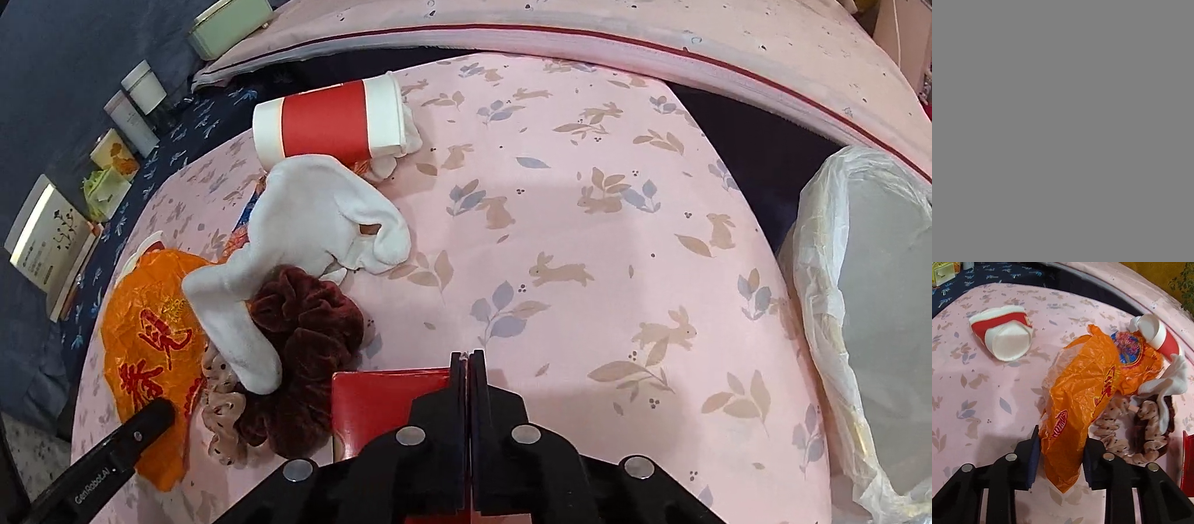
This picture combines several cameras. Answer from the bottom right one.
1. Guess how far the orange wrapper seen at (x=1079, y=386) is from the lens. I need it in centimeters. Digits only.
9.5
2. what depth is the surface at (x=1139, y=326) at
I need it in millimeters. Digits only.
192
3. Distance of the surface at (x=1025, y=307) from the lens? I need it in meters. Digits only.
0.242
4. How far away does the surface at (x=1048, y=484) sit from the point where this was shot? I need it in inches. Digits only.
4.7
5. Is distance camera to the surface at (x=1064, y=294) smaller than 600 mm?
yes
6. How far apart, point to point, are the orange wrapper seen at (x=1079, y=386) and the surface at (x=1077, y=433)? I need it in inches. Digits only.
1.2
